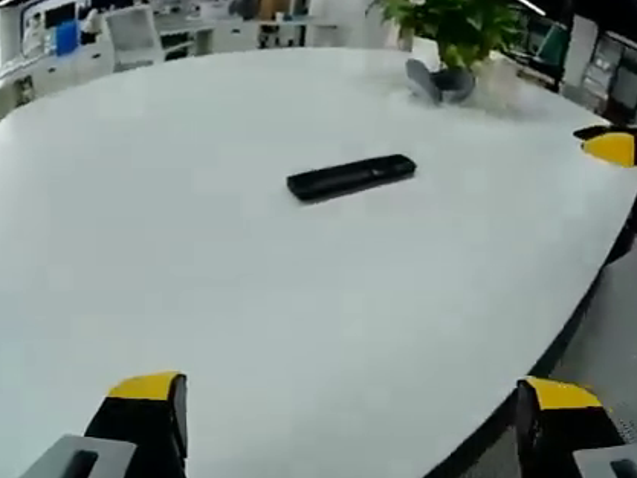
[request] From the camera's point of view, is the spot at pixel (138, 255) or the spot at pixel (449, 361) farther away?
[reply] the spot at pixel (138, 255)
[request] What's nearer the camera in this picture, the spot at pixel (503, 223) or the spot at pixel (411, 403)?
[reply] the spot at pixel (411, 403)
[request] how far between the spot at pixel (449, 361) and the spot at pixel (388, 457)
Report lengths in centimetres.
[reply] 7.7 centimetres
